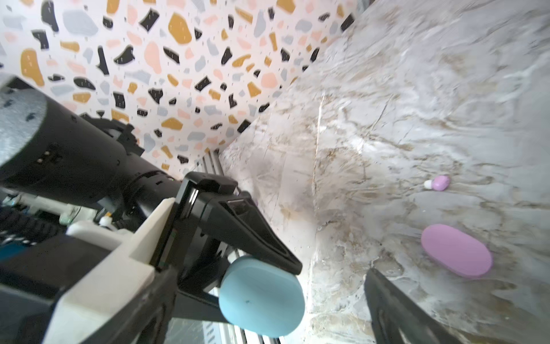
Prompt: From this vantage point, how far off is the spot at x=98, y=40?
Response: 48.2 cm

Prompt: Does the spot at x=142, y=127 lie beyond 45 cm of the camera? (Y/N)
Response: Y

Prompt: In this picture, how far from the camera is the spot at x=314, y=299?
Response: 28.8 cm

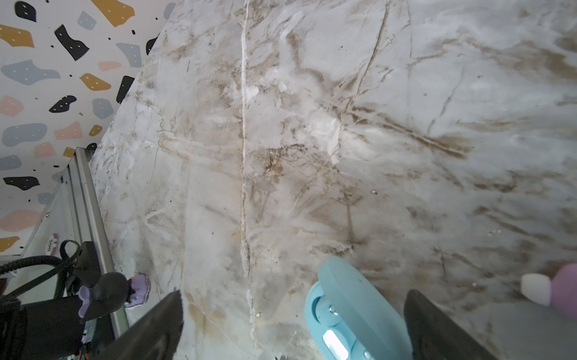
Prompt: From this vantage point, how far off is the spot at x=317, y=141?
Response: 18.1 cm

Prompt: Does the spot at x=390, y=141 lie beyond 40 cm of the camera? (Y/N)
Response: N

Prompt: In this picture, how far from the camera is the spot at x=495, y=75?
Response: 12.8 cm

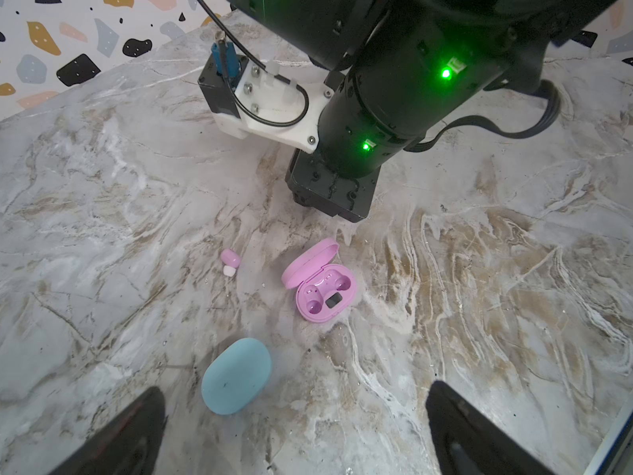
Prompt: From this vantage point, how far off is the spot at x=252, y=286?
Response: 26.0 cm

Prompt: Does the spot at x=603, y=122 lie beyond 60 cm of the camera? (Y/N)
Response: N

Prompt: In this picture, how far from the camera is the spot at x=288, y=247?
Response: 28.1 cm

